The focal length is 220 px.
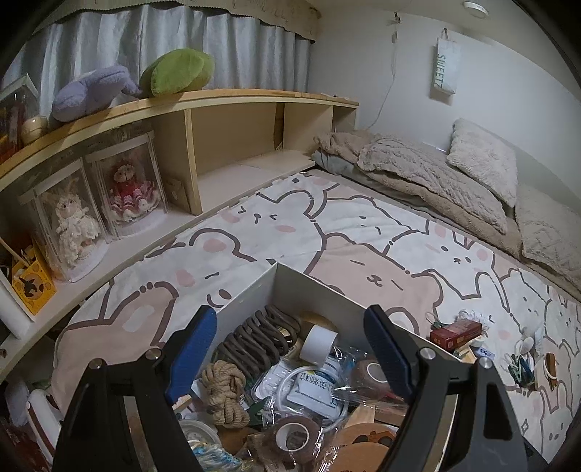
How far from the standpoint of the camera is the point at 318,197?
26.12 inches

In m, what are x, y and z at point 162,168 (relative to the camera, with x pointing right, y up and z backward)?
(-0.302, 0.194, -0.450)

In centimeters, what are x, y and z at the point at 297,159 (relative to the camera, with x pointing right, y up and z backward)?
(4.2, 38.0, -89.2)

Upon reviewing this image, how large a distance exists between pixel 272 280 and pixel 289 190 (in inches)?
17.82

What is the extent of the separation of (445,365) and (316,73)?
4.782ft

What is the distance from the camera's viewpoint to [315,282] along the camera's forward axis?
0.249 m

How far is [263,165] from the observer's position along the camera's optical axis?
806mm

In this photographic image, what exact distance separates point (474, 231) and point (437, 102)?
2.296 feet

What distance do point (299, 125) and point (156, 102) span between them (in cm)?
77.8

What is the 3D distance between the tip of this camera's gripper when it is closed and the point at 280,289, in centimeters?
15.2

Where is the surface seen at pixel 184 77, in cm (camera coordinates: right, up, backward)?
(-18.0, 29.9, -27.0)

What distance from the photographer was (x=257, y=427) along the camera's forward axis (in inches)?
6.85

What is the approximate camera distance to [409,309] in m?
0.375

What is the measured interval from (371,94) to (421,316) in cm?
114.6

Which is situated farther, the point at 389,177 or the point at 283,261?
the point at 389,177

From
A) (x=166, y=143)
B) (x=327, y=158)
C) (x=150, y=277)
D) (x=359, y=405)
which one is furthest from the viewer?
(x=327, y=158)

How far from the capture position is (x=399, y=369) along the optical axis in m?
0.068

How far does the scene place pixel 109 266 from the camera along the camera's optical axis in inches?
13.44

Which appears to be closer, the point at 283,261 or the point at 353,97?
the point at 283,261

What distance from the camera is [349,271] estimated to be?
17.45 inches

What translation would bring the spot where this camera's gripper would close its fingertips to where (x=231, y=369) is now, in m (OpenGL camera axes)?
(-0.057, -0.086, -0.066)

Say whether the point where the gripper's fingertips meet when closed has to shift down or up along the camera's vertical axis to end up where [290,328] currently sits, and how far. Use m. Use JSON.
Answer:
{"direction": "down", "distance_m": 0.056}

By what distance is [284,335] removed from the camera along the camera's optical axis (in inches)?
9.39

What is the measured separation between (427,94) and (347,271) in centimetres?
106.8

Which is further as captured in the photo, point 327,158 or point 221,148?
point 327,158

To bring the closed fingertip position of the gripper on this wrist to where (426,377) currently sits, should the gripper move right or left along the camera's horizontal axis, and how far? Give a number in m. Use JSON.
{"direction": "right", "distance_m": 0.046}

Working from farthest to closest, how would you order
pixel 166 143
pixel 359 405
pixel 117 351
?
pixel 166 143 > pixel 117 351 > pixel 359 405
